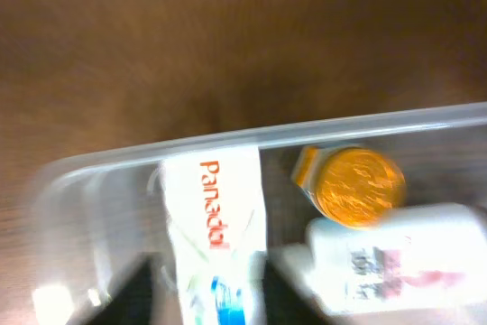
Relative to my fingers, the container at (96, 213) is on my left.
Measured at the fingertips, my distance to the white bottle at (414, 264) is 14.4 centimetres.
Measured along the approach axis, the fingertips are short of the container at (96, 213) by 10.6 centimetres.
